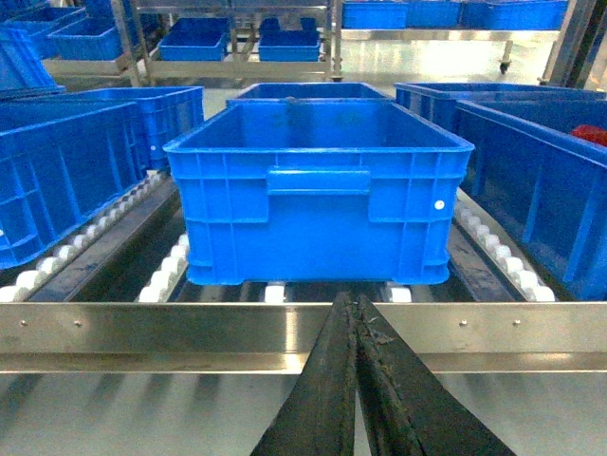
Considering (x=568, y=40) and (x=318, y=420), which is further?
(x=568, y=40)

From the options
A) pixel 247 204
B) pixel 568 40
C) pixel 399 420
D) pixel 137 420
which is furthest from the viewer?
pixel 568 40

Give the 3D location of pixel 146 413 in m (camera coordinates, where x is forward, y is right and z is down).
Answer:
(0.729, -0.314, 0.342)

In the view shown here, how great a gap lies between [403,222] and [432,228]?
0.035 meters

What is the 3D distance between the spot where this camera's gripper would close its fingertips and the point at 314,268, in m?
0.325

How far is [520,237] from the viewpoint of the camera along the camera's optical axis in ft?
1.863

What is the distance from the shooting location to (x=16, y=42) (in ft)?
3.759

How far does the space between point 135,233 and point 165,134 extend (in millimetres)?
349

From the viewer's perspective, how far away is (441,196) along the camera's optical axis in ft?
1.301

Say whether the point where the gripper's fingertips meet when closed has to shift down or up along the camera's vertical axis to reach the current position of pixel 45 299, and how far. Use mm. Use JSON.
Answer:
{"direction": "down", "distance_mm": 48}

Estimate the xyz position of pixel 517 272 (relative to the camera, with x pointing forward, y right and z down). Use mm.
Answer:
(473, 259, 45)

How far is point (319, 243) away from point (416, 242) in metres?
0.107

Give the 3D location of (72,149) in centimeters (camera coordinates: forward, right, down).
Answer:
(57.4, -35.9, -13.1)

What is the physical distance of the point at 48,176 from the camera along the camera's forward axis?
521mm

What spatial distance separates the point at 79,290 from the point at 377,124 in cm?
60.6

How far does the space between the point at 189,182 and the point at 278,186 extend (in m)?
0.096

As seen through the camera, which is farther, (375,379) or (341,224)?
(341,224)

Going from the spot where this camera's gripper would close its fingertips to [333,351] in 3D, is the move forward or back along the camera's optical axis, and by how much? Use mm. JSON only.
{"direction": "back", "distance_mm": 24}

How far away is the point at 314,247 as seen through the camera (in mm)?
412

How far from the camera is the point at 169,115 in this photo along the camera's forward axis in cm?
84.1

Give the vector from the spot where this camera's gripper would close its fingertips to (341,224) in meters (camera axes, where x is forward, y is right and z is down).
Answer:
(0.300, 0.025, -0.035)

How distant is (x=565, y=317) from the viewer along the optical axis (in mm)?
392

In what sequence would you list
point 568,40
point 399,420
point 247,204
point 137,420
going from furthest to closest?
1. point 568,40
2. point 137,420
3. point 247,204
4. point 399,420

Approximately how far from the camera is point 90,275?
461 mm

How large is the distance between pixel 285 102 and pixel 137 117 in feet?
1.003

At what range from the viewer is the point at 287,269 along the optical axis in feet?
1.395

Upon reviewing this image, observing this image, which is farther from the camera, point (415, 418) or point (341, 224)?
point (341, 224)
